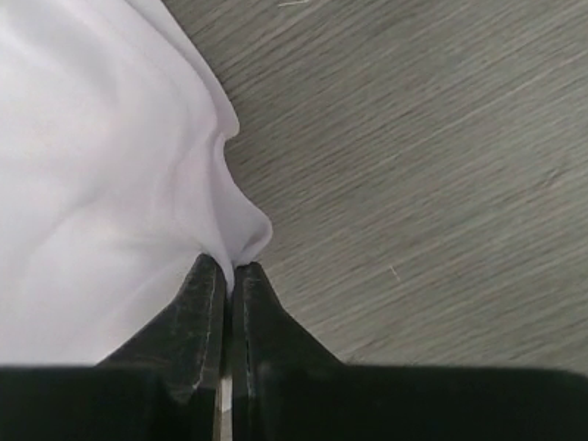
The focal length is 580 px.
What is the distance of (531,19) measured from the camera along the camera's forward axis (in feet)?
0.705

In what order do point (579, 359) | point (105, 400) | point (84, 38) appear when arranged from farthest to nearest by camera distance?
point (579, 359) > point (84, 38) > point (105, 400)

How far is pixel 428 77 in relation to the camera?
22.2 cm

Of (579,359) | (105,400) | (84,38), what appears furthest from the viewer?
(579,359)

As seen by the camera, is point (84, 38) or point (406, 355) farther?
point (406, 355)

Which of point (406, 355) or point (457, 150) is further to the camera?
point (406, 355)

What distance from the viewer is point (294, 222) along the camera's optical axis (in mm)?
240

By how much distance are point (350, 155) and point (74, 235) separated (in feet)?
0.403

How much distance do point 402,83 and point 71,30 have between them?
0.131 meters

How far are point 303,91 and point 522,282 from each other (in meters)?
0.116

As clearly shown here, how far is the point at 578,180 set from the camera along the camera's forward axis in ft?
0.747

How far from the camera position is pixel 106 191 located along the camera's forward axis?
0.236 metres

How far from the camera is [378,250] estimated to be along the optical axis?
240 millimetres

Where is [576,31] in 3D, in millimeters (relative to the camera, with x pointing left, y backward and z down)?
(-102, -215, -68)

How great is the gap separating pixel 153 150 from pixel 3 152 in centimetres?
6.8

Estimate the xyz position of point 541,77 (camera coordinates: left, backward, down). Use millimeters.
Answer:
(-91, -219, -53)

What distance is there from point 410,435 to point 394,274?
0.697 ft

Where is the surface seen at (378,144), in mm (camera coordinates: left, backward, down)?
(-33, -230, -30)

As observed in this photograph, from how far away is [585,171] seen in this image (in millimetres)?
227

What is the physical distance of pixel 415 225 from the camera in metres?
0.237

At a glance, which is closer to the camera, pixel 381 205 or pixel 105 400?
pixel 105 400

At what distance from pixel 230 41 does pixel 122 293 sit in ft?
0.381

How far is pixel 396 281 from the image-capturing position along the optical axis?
0.798 feet
